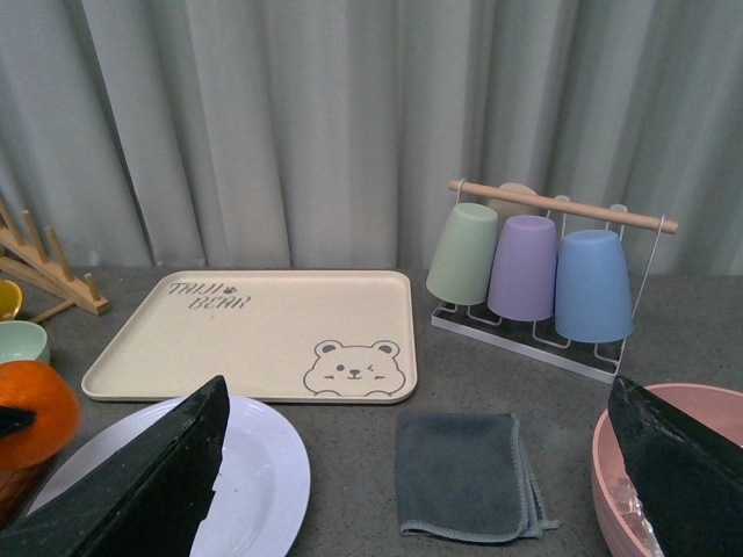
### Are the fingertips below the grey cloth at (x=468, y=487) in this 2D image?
No

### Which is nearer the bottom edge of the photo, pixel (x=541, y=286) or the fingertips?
The fingertips

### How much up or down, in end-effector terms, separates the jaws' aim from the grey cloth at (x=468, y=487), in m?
Down 0.283 m

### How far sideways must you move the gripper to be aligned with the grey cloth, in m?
Right 0.075 m

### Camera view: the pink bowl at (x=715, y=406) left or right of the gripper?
Right

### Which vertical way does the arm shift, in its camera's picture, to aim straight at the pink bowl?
Down

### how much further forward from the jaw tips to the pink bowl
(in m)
0.201 m

